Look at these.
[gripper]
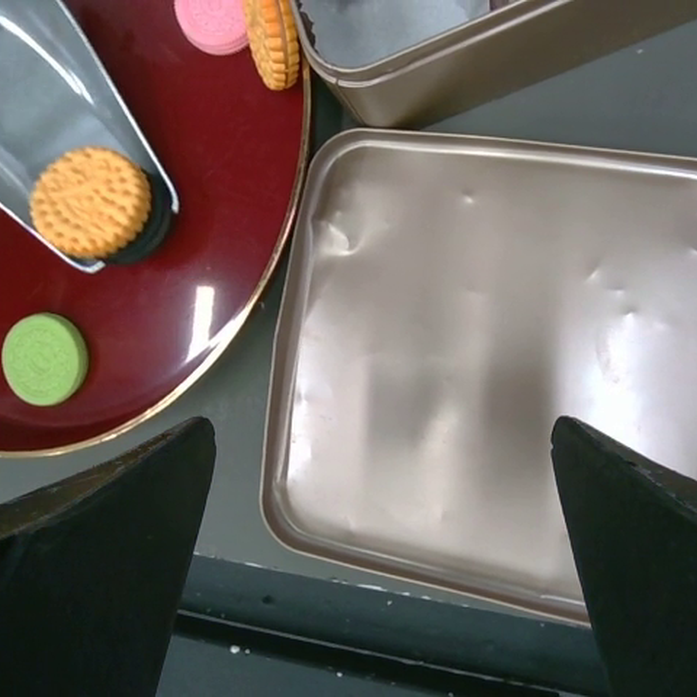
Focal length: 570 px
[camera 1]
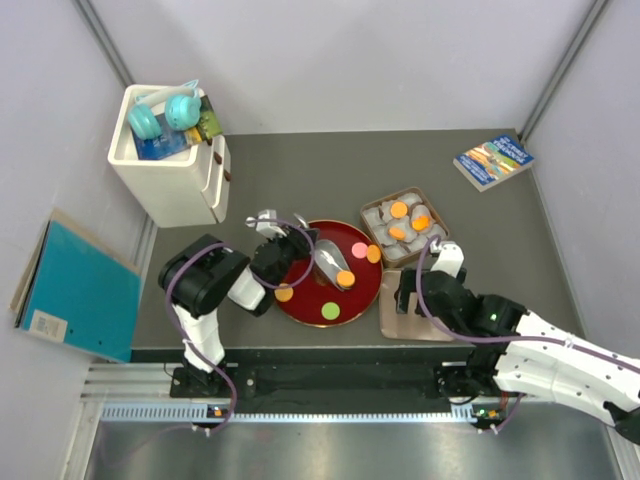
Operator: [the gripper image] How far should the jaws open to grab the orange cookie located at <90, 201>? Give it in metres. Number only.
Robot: 0.049
